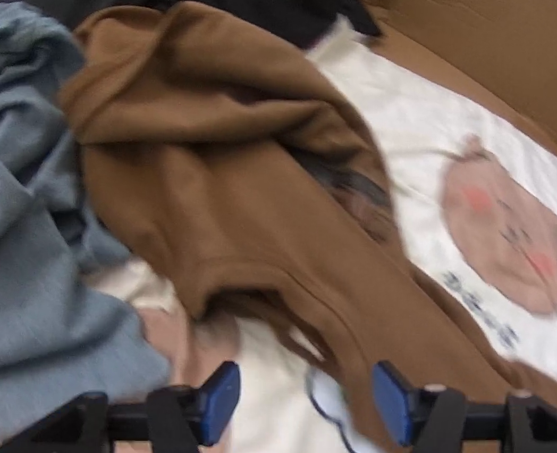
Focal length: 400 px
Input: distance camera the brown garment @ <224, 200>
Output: 11.1 in.
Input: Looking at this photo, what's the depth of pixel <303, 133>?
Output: 12.3 in.
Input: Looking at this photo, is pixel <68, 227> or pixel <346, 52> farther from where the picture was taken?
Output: Pixel <346, 52>.
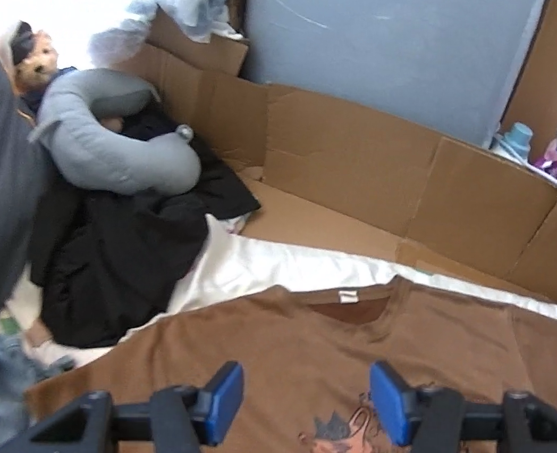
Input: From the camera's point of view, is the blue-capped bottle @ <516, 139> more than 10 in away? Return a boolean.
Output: True
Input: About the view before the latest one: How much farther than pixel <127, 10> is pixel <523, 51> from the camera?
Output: 7.0 in.
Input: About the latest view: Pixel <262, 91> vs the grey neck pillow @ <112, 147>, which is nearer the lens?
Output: The grey neck pillow @ <112, 147>.
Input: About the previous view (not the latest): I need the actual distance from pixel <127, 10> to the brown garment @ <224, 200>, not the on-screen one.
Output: 8.9 in.
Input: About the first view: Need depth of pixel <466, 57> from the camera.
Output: 22.7 in.
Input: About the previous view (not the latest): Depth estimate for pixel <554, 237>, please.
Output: 15.6 in.
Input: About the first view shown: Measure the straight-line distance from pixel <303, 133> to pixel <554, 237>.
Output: 13.3 in.
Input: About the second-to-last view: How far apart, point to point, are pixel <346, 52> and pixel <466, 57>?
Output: 10.0 in.
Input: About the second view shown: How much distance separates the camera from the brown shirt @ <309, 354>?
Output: 19.6 in.
